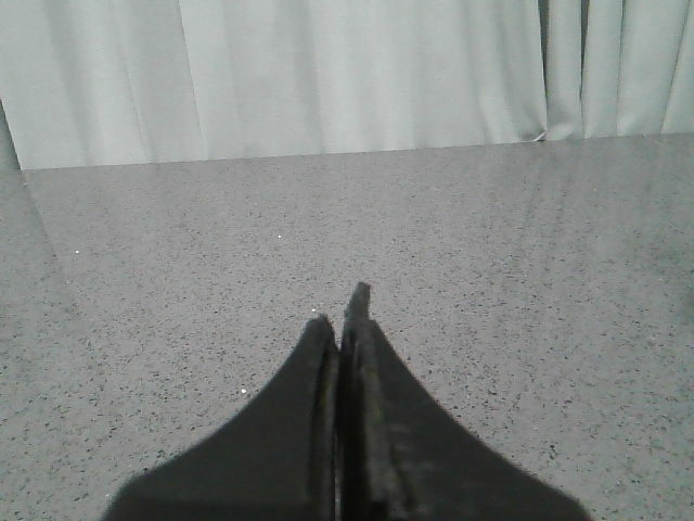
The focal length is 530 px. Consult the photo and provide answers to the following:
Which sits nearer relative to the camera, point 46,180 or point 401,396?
point 401,396

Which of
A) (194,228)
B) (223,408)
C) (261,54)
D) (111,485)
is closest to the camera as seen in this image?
(111,485)

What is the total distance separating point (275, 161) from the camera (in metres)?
0.818

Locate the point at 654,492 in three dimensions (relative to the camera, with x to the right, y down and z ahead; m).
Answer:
(0.165, 0.137, 0.287)

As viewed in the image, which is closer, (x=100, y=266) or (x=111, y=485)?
(x=111, y=485)

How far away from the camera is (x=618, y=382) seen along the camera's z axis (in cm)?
36.1

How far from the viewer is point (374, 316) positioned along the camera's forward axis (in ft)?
1.457

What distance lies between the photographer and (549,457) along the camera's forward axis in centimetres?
31.1

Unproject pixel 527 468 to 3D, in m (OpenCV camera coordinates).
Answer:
(0.103, 0.132, 0.306)

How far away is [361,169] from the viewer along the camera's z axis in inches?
29.99

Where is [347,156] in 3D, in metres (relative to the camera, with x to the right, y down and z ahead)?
(-0.001, -0.122, 0.814)

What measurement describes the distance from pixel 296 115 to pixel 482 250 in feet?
1.300

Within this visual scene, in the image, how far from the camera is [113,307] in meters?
0.480

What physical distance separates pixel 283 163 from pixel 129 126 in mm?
242

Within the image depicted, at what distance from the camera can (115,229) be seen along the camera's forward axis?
62.7cm

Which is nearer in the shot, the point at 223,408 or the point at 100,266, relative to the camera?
the point at 223,408

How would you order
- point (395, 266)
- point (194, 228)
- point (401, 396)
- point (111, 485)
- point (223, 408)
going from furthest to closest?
point (194, 228) → point (395, 266) → point (223, 408) → point (111, 485) → point (401, 396)

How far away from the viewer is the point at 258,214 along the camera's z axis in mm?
641

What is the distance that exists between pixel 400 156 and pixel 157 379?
1.690ft

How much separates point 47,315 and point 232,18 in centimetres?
46.0

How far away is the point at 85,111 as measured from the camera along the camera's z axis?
0.806 meters

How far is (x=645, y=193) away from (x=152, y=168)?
0.676 m

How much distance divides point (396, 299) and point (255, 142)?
448mm
